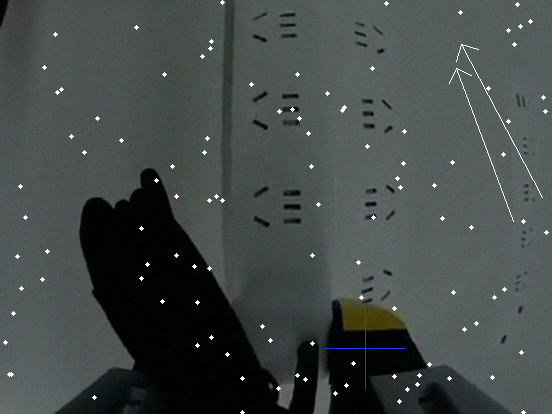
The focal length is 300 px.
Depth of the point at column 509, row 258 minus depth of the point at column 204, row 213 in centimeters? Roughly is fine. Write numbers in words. three centimetres
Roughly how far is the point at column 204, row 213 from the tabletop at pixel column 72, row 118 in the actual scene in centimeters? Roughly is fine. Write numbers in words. ten centimetres
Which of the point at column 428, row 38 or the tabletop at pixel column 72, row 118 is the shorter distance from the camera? the tabletop at pixel column 72, row 118
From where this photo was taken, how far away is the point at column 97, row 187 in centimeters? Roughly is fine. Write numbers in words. fifteen centimetres
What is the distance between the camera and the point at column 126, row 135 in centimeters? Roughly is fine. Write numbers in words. fifteen centimetres
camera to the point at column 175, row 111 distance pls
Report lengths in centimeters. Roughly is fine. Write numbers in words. sixteen centimetres
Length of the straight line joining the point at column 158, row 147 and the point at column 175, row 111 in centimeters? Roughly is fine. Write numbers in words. two centimetres
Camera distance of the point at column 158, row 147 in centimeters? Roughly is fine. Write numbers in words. sixteen centimetres
